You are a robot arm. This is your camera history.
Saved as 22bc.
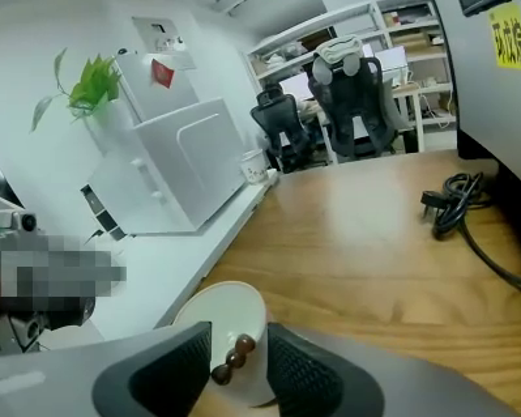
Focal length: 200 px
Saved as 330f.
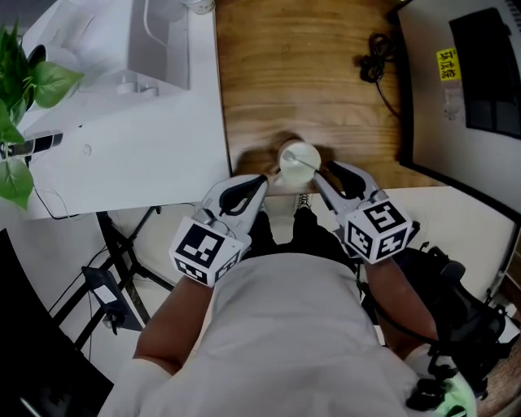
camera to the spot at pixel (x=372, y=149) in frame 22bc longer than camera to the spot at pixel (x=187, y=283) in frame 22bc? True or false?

true

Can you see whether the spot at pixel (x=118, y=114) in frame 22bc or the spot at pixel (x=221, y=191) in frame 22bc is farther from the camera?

the spot at pixel (x=221, y=191) in frame 22bc

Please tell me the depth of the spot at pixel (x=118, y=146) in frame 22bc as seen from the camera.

The spot at pixel (x=118, y=146) in frame 22bc sits about 0.348m away.

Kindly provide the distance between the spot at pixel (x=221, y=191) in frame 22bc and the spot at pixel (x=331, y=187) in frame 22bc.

Somewhere around 0.257m.

